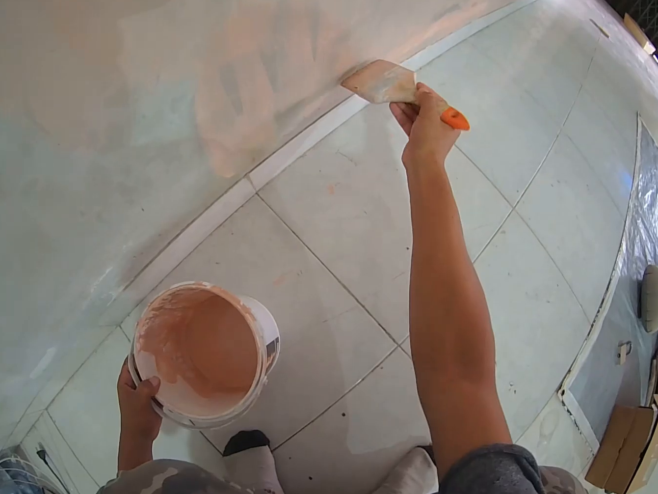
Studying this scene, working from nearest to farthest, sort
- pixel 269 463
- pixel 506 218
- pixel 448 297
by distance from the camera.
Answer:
pixel 448 297 < pixel 269 463 < pixel 506 218

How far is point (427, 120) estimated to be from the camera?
348mm

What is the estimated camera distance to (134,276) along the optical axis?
0.43 metres

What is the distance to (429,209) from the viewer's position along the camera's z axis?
1.112ft

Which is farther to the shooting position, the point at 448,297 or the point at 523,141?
the point at 523,141

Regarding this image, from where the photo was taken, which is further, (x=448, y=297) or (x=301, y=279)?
(x=301, y=279)

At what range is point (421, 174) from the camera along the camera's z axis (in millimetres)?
352

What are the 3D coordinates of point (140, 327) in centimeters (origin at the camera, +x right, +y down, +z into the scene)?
(-24.7, 10.7, 33.3)

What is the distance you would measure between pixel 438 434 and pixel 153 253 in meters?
0.47

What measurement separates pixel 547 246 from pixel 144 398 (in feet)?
2.72

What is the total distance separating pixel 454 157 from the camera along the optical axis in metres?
0.62

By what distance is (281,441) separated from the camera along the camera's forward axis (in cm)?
47.8

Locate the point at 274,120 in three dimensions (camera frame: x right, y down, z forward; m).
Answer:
(-0.078, -0.187, 0.417)

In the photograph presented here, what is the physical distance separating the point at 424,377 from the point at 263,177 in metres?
0.45

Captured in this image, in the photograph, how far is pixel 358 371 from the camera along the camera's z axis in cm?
51.5

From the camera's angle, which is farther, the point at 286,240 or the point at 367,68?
the point at 286,240

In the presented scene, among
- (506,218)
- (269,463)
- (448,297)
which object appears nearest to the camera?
(448,297)

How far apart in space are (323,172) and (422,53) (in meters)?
0.40

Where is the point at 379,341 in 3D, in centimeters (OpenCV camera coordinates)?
(9.5, 17.1, 52.9)

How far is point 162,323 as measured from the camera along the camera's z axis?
0.39 metres

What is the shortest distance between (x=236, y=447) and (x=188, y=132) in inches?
20.77

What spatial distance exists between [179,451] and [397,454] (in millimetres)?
427

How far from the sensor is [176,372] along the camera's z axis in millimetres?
403
